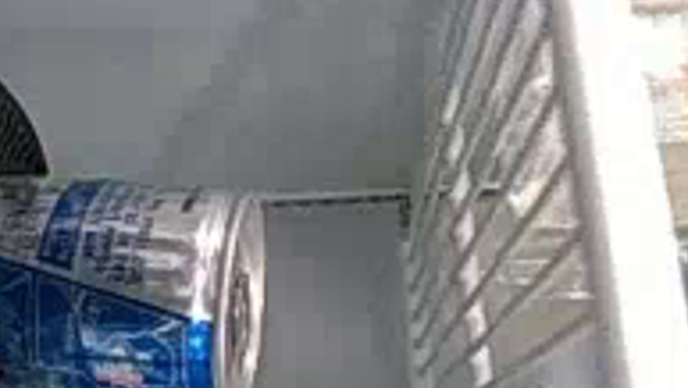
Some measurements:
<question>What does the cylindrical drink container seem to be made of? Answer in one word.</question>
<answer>Metal</answer>
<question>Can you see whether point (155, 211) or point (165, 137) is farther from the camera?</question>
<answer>point (165, 137)</answer>
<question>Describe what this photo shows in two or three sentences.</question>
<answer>A shiny silver and blue can points in from the left, with its round end facing right. On the right is a white rack with thin bars, and the plain surfaces behind are pale grey. The picture is blurry, and a dark ribbed shape shows at the left edge.</answer>
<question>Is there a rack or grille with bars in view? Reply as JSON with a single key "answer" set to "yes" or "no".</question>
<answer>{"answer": "yes"}</answer>
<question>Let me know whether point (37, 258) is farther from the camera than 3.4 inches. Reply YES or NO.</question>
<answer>YES</answer>
